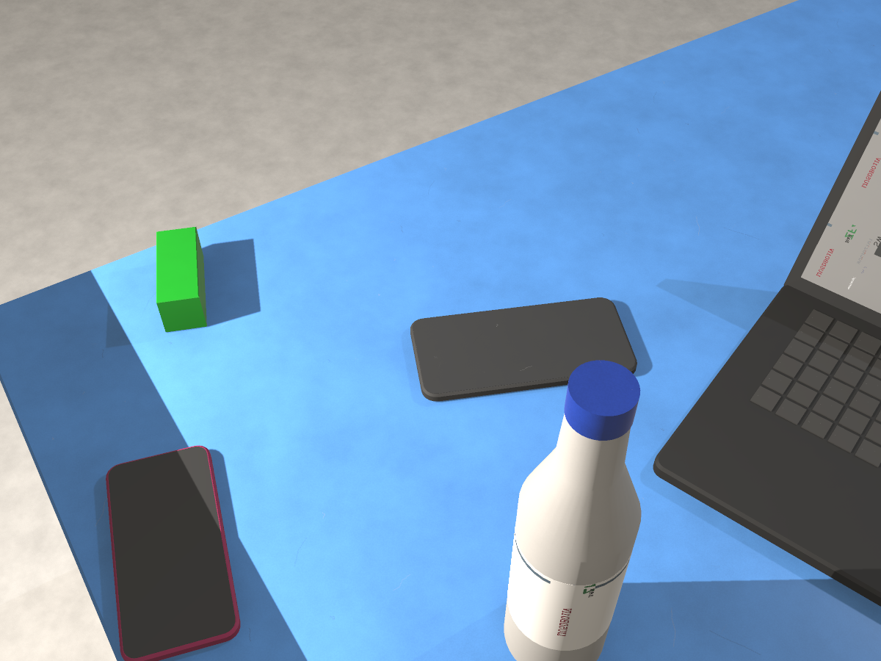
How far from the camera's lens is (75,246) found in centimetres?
204.1

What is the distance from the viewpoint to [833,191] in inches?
28.32

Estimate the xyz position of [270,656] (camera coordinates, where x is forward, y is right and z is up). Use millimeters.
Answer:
(556, -100, -191)

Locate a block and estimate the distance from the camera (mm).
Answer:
[180,280], 719 mm

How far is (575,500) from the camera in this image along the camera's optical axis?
43.0cm

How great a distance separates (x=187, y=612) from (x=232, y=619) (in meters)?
0.03

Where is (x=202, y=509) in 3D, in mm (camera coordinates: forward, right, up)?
(614, -154, -115)

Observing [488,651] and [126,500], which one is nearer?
[488,651]

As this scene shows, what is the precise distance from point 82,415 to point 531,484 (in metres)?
0.37

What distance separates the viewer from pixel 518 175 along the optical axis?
857mm

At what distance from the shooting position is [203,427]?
0.67 m

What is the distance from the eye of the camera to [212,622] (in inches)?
22.12

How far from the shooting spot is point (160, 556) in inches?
23.26

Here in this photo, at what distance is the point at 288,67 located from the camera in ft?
8.22

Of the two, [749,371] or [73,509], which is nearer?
[73,509]

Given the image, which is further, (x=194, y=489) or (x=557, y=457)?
(x=194, y=489)

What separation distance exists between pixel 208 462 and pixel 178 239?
0.659ft

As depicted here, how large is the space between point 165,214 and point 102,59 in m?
0.69
